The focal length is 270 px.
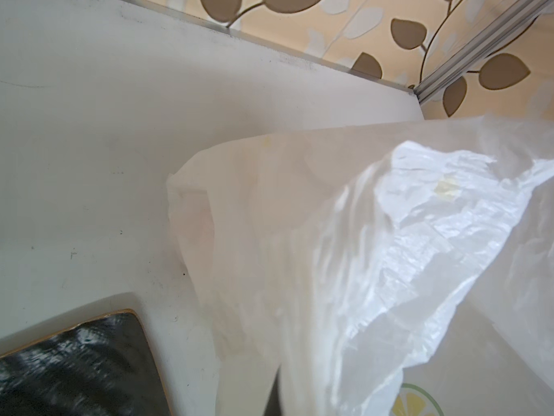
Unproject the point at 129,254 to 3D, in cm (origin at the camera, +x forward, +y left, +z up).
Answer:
(28.6, 14.5, -4.3)

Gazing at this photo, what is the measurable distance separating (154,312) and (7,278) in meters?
0.114

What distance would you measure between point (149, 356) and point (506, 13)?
0.796 metres

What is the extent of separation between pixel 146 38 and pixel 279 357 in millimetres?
417

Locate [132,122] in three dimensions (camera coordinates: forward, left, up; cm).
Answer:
(33.1, 16.4, 9.2)

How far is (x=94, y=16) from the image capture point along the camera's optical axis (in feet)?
1.159

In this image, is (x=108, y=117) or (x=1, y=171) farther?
(x=108, y=117)

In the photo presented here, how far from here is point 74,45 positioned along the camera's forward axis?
1.086 feet

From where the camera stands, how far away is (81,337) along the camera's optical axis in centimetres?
23.7

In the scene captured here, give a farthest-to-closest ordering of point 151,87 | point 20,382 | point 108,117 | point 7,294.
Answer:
1. point 151,87
2. point 108,117
3. point 7,294
4. point 20,382

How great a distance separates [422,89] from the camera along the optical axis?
2.209ft

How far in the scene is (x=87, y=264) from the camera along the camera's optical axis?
27.0 cm

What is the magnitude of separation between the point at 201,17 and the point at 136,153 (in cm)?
25.9

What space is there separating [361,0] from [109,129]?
433 millimetres

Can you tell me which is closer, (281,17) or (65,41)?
(65,41)

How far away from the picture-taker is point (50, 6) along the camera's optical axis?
1.099ft

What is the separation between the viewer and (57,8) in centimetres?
33.7

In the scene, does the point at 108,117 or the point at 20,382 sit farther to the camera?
the point at 108,117

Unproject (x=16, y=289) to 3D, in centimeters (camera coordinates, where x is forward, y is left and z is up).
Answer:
(24.5, 21.2, -6.3)

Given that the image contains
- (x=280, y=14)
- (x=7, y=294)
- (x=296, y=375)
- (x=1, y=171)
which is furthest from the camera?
(x=280, y=14)

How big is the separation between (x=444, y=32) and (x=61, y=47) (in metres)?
0.645

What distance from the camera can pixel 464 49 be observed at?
22.69 inches

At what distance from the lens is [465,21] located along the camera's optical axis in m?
0.517
